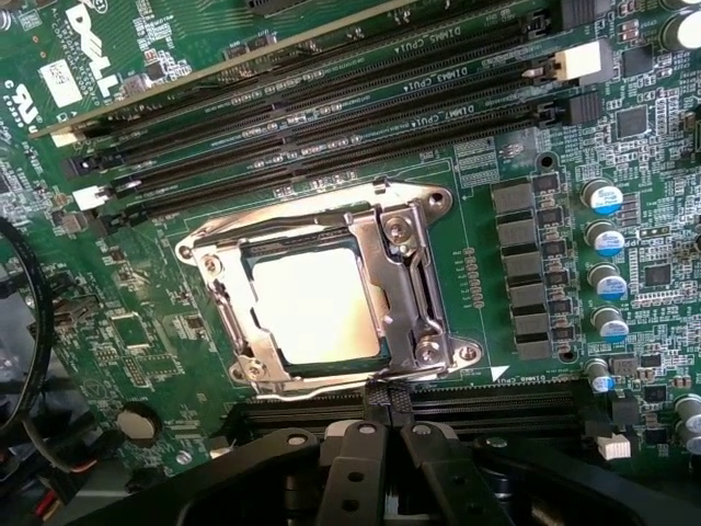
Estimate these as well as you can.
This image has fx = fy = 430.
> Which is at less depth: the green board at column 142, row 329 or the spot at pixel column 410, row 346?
spot at pixel column 410, row 346
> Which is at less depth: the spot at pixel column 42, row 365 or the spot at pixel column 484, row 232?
spot at pixel column 484, row 232
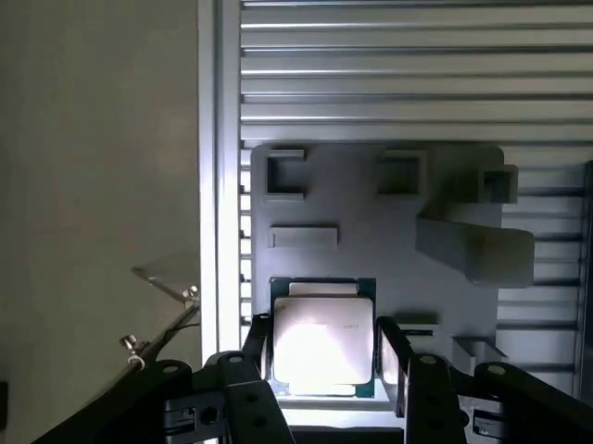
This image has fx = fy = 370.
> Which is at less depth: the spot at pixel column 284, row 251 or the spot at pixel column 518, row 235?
spot at pixel column 518, row 235
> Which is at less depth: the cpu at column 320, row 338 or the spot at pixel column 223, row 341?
cpu at column 320, row 338
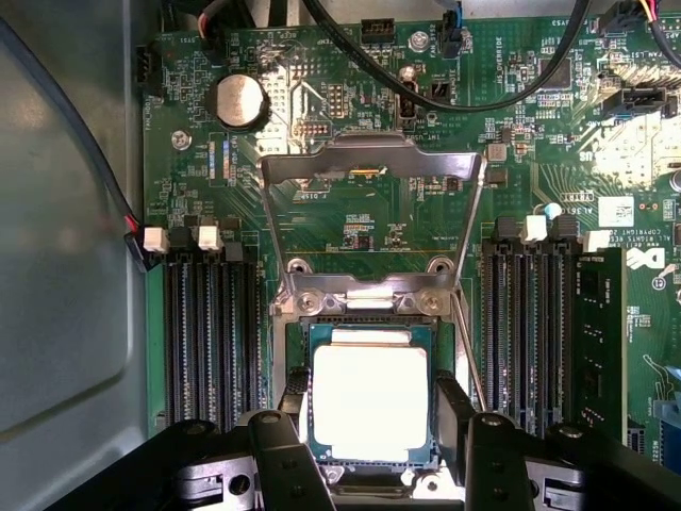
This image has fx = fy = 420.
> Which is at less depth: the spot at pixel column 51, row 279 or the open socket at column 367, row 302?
spot at pixel column 51, row 279
